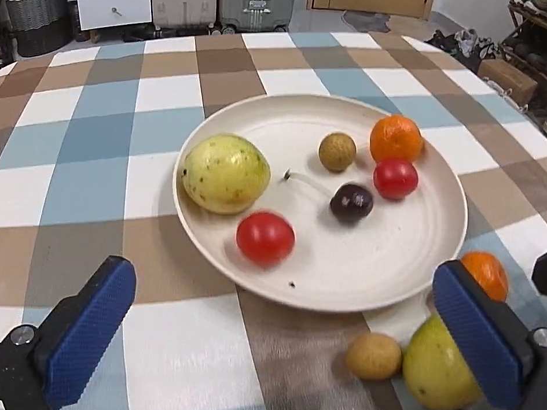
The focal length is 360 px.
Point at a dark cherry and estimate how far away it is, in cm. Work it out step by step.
Location: (350, 203)
Edges: (336, 218), (367, 188)
Size in the image = √((367 - 336)² + (218 - 188)²) = 43 px
Real size ≈ 2.8 cm
Depth = focal length × real size / size in the image = 360 × 2.8 / 43 = 23.4 cm
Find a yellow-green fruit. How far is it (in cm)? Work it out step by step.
Location: (224, 173)
Edges: (185, 154), (263, 193)
Size in the image = √((263 - 185)² + (193 - 154)²) = 87 px
Real size ≈ 5.3 cm
Depth = focal length × real size / size in the image = 360 × 5.3 / 87 = 21.9 cm
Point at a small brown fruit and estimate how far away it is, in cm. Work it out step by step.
Location: (337, 151)
Edges: (323, 165), (351, 137)
Size in the image = √((351 - 323)² + (165 - 137)²) = 40 px
Real size ≈ 3.0 cm
Depth = focal length × real size / size in the image = 360 × 3.0 / 40 = 27.0 cm
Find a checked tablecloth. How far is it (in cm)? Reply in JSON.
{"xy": [72, 153], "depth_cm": 26.2}
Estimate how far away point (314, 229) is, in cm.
22.9
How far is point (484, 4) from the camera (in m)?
1.864
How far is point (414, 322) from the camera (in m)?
0.183
